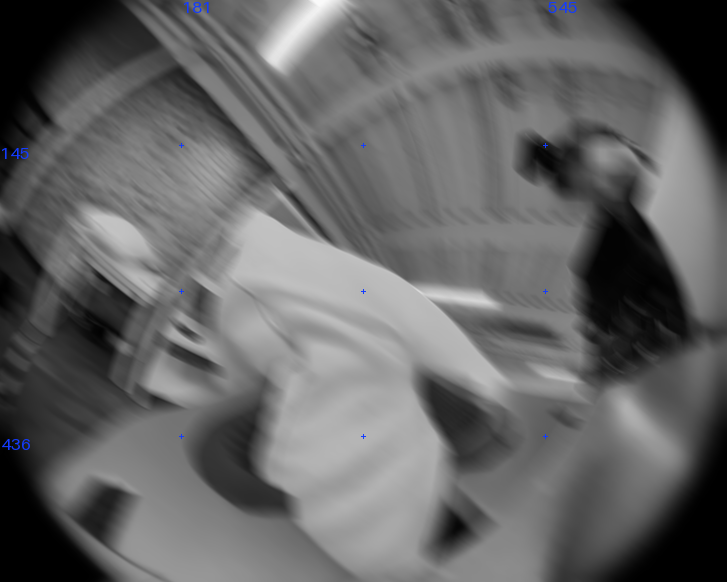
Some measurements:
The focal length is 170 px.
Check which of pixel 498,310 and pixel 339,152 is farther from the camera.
Pixel 498,310
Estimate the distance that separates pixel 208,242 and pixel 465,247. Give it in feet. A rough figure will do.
10 feet
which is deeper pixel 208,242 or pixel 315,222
Pixel 315,222
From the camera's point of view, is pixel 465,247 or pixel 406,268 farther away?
Pixel 406,268
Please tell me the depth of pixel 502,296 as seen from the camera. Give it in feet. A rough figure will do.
9 feet
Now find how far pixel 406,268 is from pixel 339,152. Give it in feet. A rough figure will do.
8 feet
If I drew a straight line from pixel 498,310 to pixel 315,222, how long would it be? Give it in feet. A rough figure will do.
11 feet
